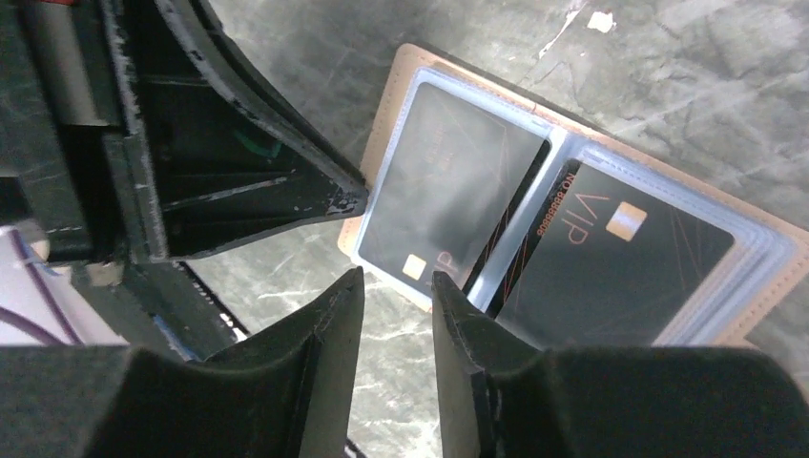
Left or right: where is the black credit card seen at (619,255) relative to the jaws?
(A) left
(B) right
(B) right
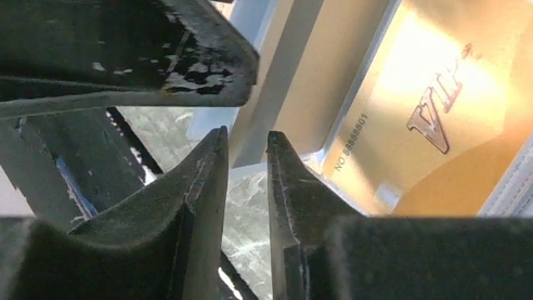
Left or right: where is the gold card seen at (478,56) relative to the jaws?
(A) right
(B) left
(A) right
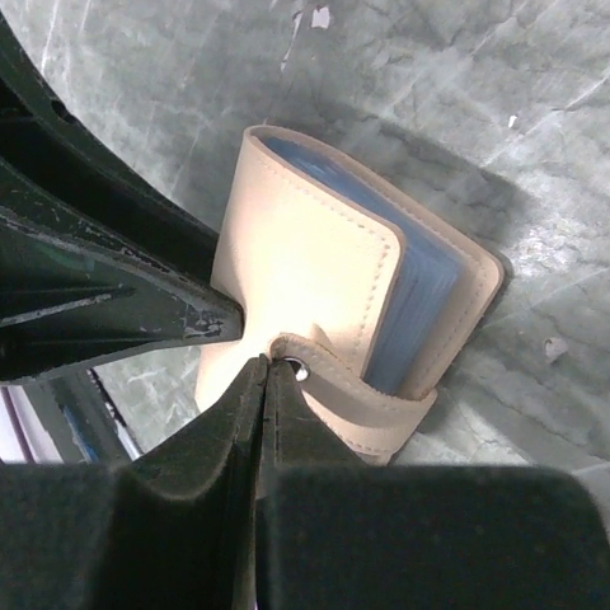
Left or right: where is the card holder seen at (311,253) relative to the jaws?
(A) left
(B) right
(B) right
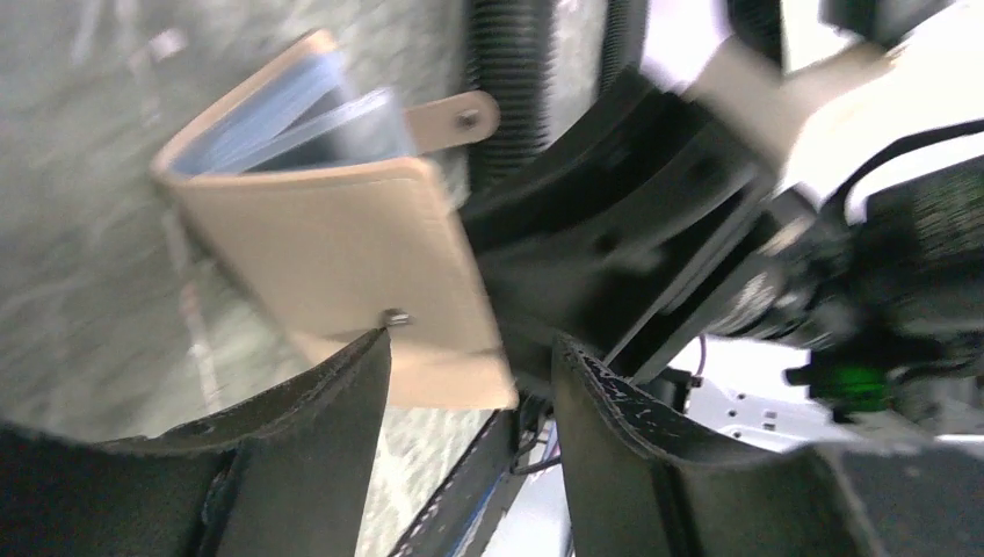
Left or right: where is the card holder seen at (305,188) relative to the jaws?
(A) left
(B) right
(A) left
